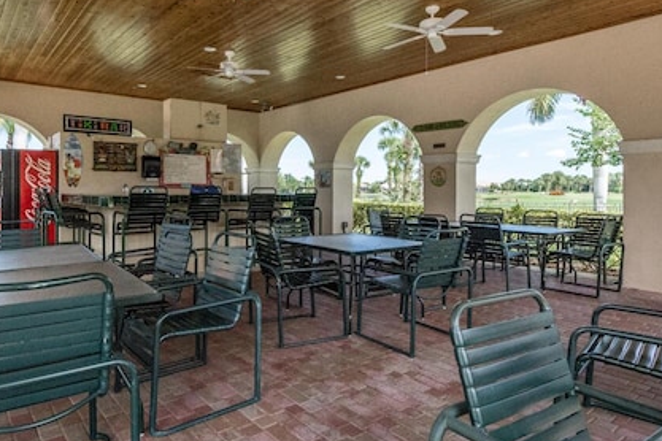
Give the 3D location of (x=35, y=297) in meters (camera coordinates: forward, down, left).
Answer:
(1.95, 0.36, 1.37)

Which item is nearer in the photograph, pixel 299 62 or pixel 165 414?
pixel 165 414

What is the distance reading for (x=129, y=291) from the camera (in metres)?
2.08

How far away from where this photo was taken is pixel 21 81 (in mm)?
7756

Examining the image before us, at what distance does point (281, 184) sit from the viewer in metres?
12.9

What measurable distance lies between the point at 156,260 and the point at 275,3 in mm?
3041

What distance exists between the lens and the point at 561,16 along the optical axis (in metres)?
5.59

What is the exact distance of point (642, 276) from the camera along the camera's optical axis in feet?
20.2

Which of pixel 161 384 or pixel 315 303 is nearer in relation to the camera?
pixel 161 384

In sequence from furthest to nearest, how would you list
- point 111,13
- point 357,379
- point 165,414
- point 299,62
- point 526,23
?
point 299,62 > point 526,23 > point 111,13 > point 357,379 > point 165,414

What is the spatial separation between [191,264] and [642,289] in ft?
18.8

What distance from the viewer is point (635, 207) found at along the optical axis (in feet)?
20.0

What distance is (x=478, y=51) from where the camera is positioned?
6923 millimetres

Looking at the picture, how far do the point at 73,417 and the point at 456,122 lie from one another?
6800mm

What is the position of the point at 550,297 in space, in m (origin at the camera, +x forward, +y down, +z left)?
(5.67, 0.86, -2.46)

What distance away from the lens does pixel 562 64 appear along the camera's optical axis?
6.48 meters

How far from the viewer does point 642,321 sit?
4727 mm

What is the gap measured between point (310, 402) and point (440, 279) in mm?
1819

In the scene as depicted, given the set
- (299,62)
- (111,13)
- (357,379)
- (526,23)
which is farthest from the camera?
(299,62)

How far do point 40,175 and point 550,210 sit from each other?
29.1ft

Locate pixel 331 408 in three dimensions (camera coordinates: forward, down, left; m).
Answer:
(2.65, 1.05, 0.02)

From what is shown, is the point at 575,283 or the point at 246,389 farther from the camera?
the point at 575,283

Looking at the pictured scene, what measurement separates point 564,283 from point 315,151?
5.57 metres
